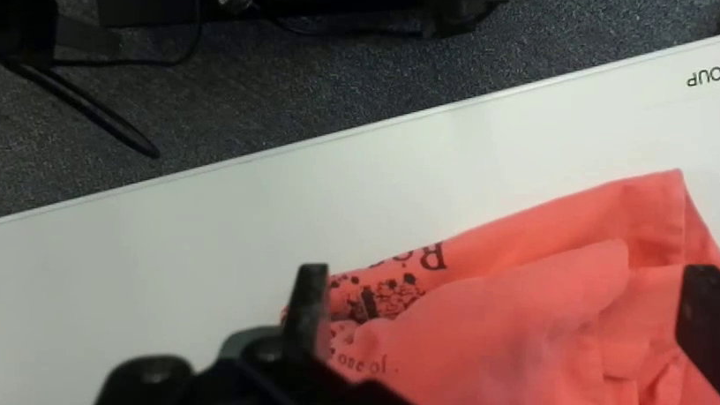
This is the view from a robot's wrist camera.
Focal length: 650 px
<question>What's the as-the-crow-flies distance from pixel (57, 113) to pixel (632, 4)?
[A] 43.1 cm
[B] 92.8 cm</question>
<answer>[B] 92.8 cm</answer>
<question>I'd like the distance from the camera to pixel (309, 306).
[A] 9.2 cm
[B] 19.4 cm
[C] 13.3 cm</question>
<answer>[C] 13.3 cm</answer>
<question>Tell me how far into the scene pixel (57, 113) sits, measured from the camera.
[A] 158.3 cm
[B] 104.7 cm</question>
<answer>[B] 104.7 cm</answer>
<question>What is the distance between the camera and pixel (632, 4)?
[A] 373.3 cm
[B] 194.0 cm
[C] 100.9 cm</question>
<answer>[C] 100.9 cm</answer>
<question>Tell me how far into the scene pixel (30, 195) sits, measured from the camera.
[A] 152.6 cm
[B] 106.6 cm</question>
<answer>[B] 106.6 cm</answer>
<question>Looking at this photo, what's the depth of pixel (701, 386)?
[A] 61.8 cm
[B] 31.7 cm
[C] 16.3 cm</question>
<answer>[B] 31.7 cm</answer>
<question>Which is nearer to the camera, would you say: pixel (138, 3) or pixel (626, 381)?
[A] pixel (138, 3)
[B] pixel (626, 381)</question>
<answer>[B] pixel (626, 381)</answer>
